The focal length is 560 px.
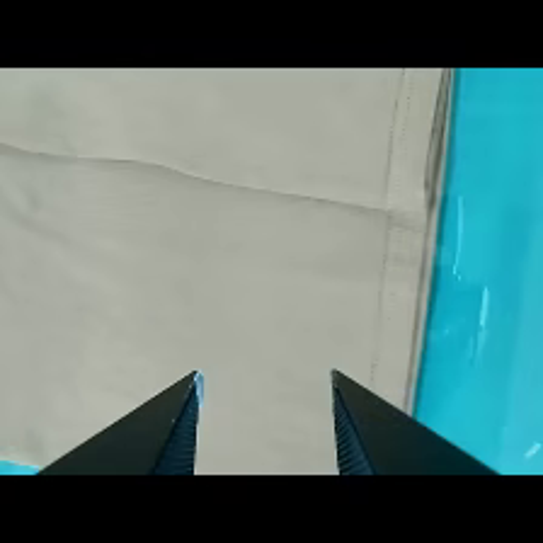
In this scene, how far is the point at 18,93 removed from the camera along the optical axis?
1.149ft

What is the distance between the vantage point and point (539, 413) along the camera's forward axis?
295mm

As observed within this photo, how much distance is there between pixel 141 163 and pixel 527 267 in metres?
0.223

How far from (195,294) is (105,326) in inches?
2.65

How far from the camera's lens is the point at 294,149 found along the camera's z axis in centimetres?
31.0

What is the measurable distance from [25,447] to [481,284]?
318mm

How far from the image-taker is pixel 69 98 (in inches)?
13.43

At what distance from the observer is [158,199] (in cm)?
33.8

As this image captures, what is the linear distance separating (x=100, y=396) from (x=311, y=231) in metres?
0.179

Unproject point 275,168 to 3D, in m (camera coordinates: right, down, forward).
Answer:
(0.022, -0.076, 0.315)

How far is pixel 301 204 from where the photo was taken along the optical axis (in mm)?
314

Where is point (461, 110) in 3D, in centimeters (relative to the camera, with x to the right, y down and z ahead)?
(11.5, -9.7, 28.3)

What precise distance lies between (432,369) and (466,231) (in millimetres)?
78

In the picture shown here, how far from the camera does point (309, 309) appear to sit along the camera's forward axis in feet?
1.060

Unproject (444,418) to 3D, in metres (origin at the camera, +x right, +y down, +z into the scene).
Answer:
(0.117, 0.065, 0.311)

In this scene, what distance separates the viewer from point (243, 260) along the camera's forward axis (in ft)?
1.079

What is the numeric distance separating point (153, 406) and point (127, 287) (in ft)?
0.729

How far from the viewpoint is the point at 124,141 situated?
33.7 cm
